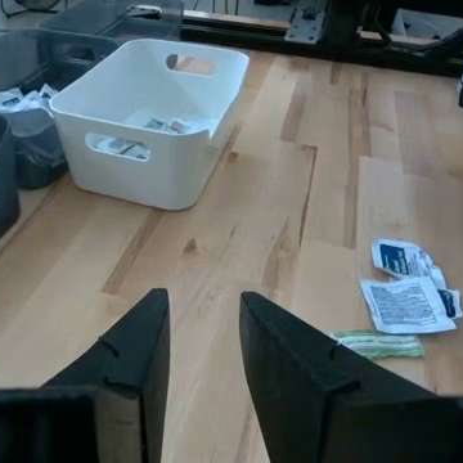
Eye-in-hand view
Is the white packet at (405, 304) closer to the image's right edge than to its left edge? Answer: yes
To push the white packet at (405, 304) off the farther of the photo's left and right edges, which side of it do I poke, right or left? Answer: right
